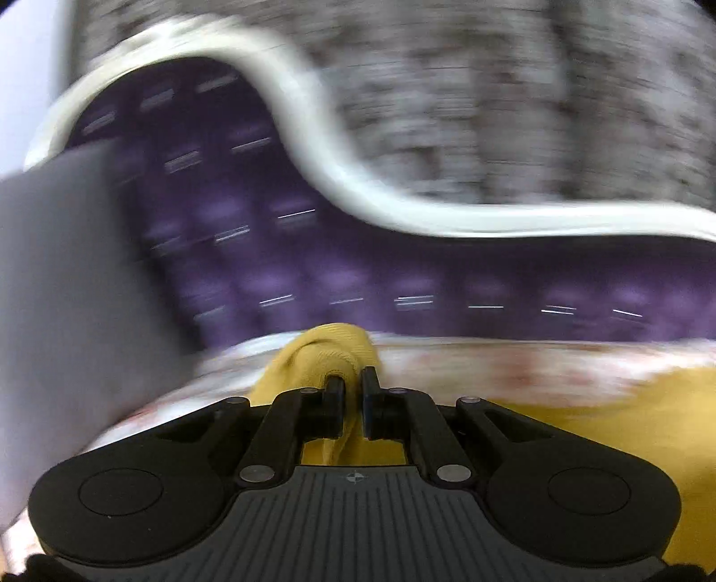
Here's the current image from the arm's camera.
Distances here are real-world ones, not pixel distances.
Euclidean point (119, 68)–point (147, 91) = 4 inches
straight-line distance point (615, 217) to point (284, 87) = 19 inches
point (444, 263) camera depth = 16 inches
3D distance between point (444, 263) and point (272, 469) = 15 inches
